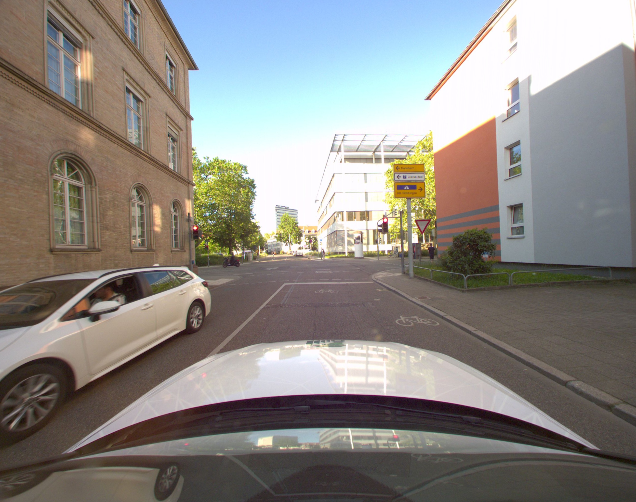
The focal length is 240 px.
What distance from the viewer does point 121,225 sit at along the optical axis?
8.94 m

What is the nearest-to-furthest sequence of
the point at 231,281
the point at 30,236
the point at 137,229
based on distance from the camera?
the point at 30,236
the point at 137,229
the point at 231,281

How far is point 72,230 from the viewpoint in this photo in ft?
23.8

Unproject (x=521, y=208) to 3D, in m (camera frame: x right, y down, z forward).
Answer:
(9.34, -1.89, 11.20)

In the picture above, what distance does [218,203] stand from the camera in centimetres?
3015

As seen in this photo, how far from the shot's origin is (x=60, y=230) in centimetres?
693

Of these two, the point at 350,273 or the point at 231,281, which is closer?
the point at 231,281

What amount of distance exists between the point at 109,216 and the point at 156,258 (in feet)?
10.2

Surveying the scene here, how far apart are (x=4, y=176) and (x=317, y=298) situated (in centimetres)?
807

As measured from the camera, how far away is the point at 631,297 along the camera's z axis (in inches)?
221

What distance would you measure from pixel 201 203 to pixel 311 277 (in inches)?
888

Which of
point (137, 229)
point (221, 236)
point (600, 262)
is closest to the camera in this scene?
point (600, 262)

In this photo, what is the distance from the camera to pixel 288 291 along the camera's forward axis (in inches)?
362

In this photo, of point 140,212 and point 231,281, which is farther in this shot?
point 231,281

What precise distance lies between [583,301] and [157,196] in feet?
50.8

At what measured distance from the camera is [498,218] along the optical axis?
11882 millimetres

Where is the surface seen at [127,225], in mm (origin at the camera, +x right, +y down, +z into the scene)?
(-7567, -939, 9255)

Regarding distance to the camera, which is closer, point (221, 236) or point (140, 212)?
point (140, 212)

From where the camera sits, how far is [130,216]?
369 inches

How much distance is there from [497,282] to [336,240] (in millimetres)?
40889

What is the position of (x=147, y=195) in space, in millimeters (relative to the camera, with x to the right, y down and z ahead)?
(-7842, -2384, 10653)

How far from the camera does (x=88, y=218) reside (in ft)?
25.4

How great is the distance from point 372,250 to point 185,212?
32.5m
